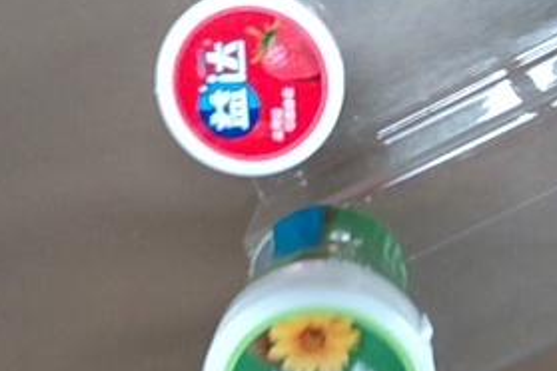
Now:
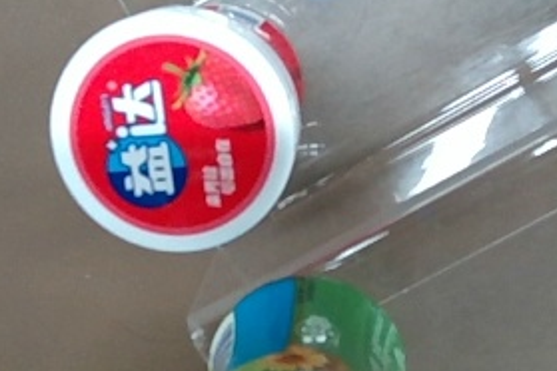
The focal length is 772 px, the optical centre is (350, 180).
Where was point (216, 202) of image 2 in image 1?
[280, 137]
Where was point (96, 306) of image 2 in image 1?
[141, 259]
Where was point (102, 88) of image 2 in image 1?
[199, 44]
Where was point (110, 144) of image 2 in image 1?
[202, 88]
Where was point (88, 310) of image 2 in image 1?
[134, 262]
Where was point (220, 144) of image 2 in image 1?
[286, 92]
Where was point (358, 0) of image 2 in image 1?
[384, 2]
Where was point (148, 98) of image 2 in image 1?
[234, 53]
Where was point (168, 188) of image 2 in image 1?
[244, 124]
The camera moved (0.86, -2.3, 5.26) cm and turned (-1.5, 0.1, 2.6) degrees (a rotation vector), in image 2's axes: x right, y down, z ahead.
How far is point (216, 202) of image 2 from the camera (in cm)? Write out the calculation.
Same point in image 1: (280, 137)
Lens distortion: small
Corrected for the turn = (280, 137) rotated by (1.5, -0.1, -2.6) degrees = (276, 120)
Parallax in y = 120 − 202 = -82 px
Pixels from centre = 120 − 180 = -60 px
Depth = (focal length × move down − pixels from centre × move ahead) / parallax = (772 × (-2.3) − (-60) × 5.26) / (-82) = (-1775.6 − (-315.6)) / (-82) = -1460 / (-82) = 17.8 cm
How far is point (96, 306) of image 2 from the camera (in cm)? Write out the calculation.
Same point in image 1: (141, 259)
Lens distortion: small
Corrected for the turn = (141, 259) rotated by (1.5, -0.1, -2.6) degrees = (143, 248)
Parallax in y = 248 − 306 = -58 px
Pixels from centre = 248 − 180 = 68 px
Depth = (focal length × move down − pixels from centre × move ahead) / parallax = (772 × (-2.3) − 68 × 5.26) / (-58) = (-1775.6 − 357.68) / (-58) = -2133.28 / (-58) = 36.8 cm
